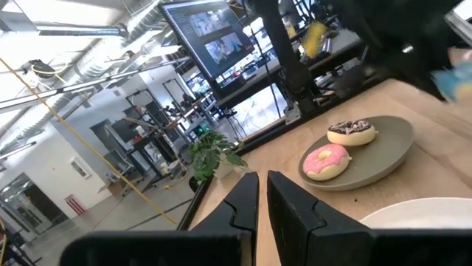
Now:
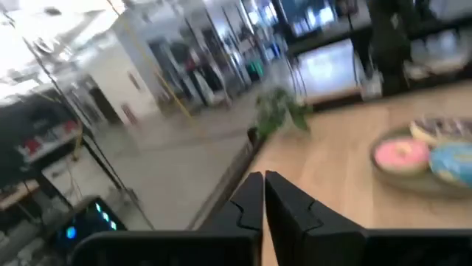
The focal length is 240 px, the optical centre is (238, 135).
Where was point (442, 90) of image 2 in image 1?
[347, 102]
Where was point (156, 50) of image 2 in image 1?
[99, 132]
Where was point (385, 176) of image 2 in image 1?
[315, 184]
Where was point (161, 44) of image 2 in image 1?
[104, 125]
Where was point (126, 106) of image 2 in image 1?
[71, 198]
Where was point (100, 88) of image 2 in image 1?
[37, 184]
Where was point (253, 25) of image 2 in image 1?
[193, 92]
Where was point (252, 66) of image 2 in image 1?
[199, 128]
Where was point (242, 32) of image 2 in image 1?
[184, 99]
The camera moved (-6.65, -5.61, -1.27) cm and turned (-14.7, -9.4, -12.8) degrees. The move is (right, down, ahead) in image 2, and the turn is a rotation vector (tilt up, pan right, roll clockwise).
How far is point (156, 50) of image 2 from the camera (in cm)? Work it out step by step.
Same point in image 1: (99, 132)
Lens distortion: small
With the camera's turn undone = (99, 132) rotated by (14.7, 9.4, 12.8) degrees = (152, 46)
Disparity in x = 152 - 156 = -4 px, too small to triangulate
Estimated depth: about 417.6 cm
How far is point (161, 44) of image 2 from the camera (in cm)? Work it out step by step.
Same point in image 1: (104, 125)
Lens distortion: small
With the camera's turn undone = (104, 125) rotated by (14.7, 9.4, 12.8) degrees = (158, 39)
Disparity in y = 39 - 44 = -5 px, too small to triangulate
Estimated depth: about 413.9 cm
